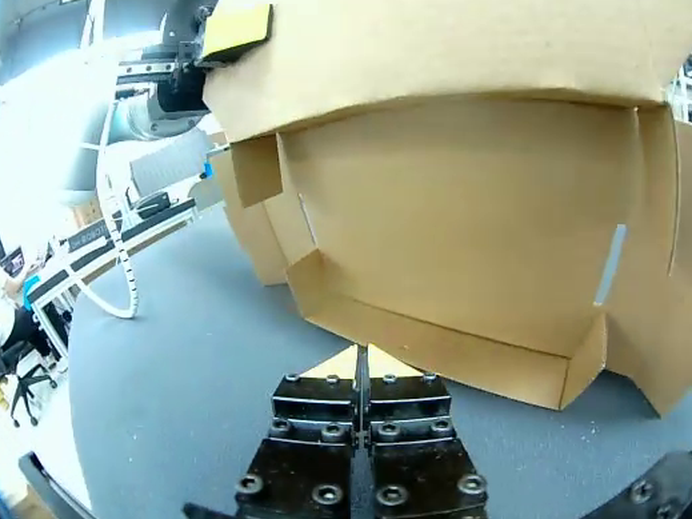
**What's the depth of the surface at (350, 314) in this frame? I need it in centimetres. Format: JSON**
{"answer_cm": 20.7}

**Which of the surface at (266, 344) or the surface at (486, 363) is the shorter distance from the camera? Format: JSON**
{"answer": "surface at (486, 363)"}

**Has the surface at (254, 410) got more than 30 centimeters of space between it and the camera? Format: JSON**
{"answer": false}

